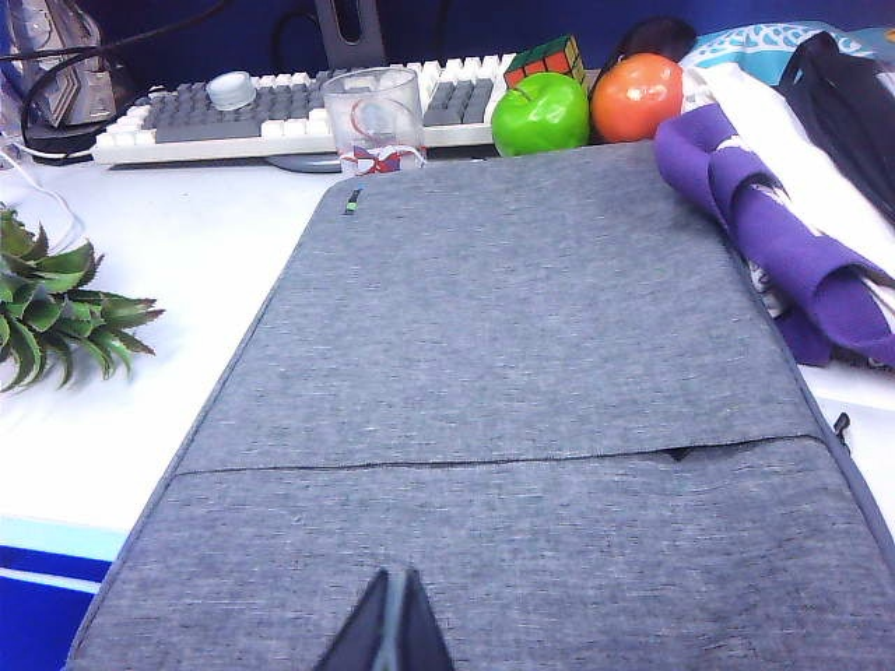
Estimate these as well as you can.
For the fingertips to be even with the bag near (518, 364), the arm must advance 8.0 inches.
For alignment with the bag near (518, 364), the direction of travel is right.
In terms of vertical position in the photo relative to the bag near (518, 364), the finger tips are further down.
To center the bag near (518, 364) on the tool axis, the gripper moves 1.4 inches right and 3.9 inches down.
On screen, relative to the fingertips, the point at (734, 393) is higher.
